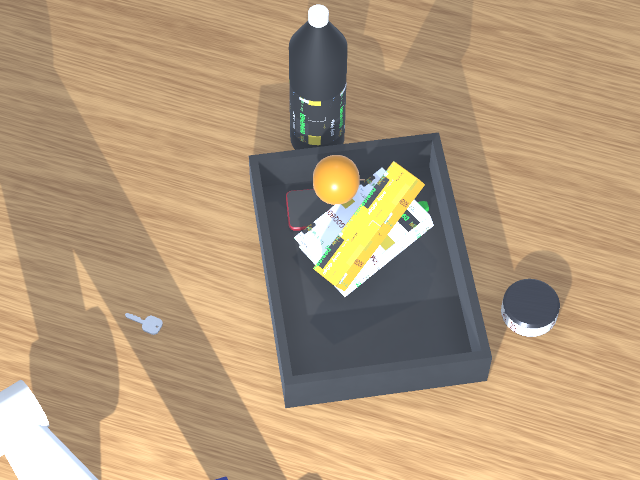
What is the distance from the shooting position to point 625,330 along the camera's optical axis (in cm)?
234.8

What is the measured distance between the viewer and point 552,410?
227.8cm

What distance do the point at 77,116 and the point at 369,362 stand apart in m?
0.650

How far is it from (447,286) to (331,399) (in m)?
0.263

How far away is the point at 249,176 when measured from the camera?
249.1 cm

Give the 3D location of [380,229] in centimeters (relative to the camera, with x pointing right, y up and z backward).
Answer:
(8.9, 1.5, -229.2)

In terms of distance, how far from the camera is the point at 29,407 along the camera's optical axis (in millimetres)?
1906

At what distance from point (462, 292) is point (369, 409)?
228mm

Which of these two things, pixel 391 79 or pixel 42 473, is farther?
pixel 391 79

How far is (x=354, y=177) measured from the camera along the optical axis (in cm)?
235.5

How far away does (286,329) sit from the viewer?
234.2cm

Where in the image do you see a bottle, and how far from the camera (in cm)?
(317,82), 233.6 cm

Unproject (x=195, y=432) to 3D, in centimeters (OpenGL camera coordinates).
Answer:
(-18.0, -27.8, -225.6)

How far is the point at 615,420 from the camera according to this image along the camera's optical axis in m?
2.270

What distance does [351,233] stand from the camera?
230.1cm

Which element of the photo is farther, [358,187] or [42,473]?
[358,187]

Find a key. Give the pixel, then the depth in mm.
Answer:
(147, 323), 2345 mm

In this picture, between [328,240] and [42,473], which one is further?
[328,240]

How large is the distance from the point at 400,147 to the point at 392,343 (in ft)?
1.047
